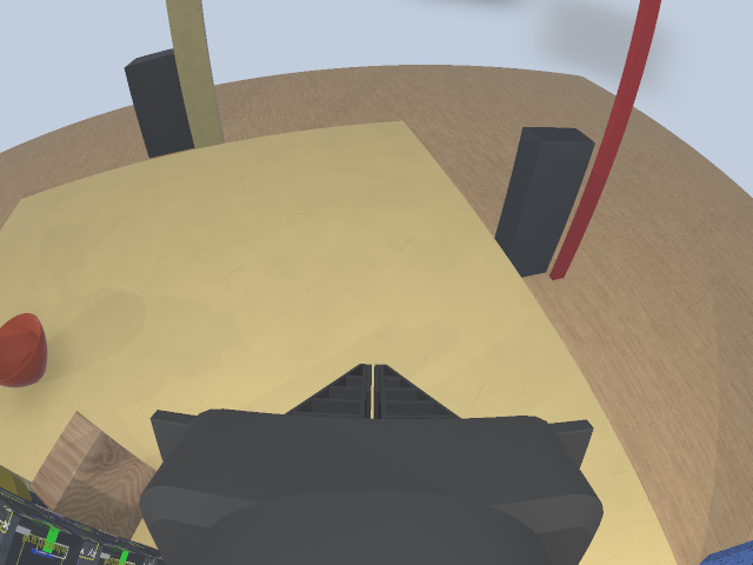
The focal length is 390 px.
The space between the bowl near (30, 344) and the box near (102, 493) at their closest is 13.9 centimetres.
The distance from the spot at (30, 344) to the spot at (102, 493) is 23.7 centimetres.
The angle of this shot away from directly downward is 44 deg.
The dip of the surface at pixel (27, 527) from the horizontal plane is 90 deg.
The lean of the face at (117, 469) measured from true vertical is 0 deg.
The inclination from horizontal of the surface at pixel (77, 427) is 0 deg.
